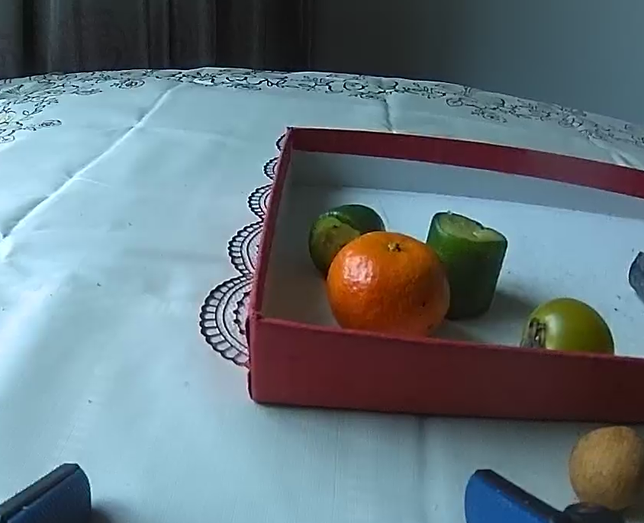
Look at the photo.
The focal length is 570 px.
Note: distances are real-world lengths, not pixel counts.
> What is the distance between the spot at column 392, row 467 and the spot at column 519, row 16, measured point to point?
1174 millimetres.
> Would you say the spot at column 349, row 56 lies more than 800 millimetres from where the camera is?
Yep.
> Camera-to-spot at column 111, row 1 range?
772 millimetres.
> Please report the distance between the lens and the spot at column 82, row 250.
259 millimetres.
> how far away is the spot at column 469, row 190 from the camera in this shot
336 millimetres.
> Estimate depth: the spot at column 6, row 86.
595 millimetres.
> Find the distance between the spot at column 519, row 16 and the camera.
1092 millimetres.
